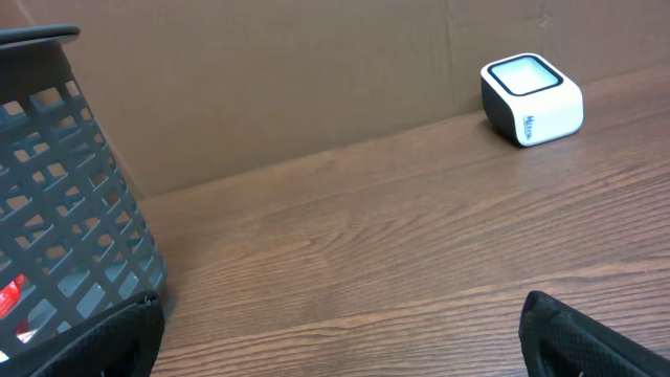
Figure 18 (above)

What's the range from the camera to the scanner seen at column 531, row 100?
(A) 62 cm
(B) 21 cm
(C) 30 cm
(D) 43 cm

(D) 43 cm

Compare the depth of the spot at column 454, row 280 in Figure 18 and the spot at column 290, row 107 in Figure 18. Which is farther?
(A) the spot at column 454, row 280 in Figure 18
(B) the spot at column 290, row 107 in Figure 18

(B) the spot at column 290, row 107 in Figure 18

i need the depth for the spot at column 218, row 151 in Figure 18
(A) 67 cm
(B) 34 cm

(A) 67 cm

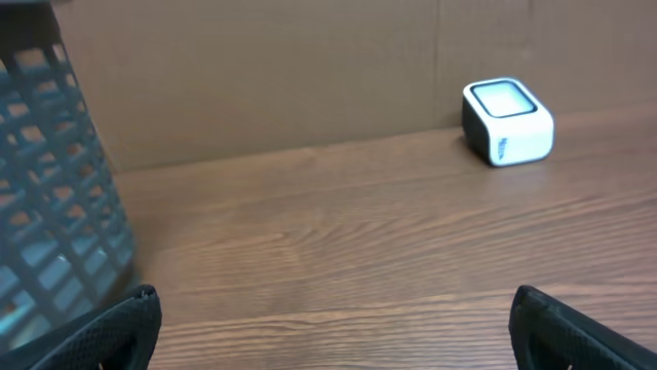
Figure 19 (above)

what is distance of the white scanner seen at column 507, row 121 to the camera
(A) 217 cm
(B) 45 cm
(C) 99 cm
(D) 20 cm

(B) 45 cm

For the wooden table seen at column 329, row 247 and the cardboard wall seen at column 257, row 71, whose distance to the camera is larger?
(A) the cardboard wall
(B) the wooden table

(A) the cardboard wall

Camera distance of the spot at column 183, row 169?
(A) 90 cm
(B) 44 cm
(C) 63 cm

(C) 63 cm

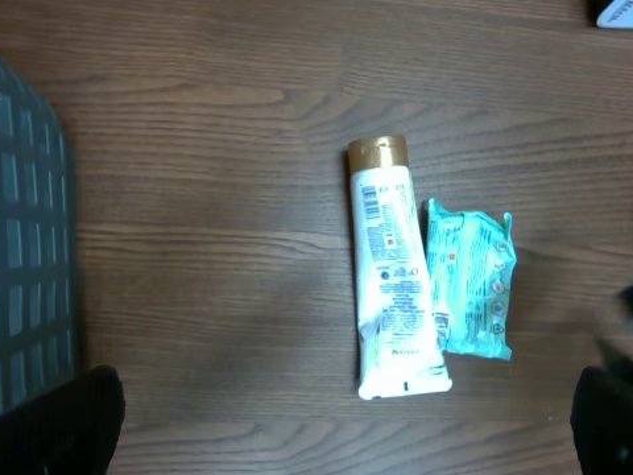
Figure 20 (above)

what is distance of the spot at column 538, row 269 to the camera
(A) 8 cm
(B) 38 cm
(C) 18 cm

(B) 38 cm

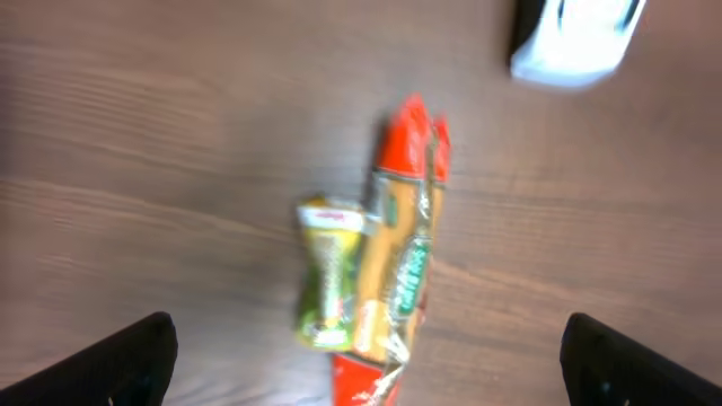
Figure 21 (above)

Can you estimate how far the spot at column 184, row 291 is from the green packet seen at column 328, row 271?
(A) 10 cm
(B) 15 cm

(B) 15 cm

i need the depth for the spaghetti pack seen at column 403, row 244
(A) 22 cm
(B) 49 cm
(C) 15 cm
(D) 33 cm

(D) 33 cm

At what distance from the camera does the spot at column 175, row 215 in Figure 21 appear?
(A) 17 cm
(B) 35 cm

(B) 35 cm

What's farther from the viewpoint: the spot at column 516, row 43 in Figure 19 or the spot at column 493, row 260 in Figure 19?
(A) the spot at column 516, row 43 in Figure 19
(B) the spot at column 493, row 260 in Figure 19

(A) the spot at column 516, row 43 in Figure 19

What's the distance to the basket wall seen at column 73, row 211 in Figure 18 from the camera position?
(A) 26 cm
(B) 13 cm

(A) 26 cm

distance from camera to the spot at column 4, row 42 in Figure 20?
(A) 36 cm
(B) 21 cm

(A) 36 cm

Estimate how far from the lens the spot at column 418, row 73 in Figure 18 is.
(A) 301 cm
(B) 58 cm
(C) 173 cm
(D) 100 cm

(B) 58 cm

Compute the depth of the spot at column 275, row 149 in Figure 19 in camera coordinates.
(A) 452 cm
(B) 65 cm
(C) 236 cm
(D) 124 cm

(B) 65 cm

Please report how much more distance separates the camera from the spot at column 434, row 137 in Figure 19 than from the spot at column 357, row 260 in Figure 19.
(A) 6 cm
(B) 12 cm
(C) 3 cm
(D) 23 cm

(D) 23 cm

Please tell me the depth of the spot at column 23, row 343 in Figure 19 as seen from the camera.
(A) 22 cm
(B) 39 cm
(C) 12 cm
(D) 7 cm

(A) 22 cm

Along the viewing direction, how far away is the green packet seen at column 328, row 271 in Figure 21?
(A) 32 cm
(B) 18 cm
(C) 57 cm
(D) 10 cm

(A) 32 cm

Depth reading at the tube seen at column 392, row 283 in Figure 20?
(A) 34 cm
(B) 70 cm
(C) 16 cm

(A) 34 cm

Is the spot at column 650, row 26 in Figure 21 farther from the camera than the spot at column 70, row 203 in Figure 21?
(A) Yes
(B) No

(A) Yes

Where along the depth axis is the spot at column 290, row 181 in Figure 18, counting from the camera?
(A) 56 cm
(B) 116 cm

(A) 56 cm

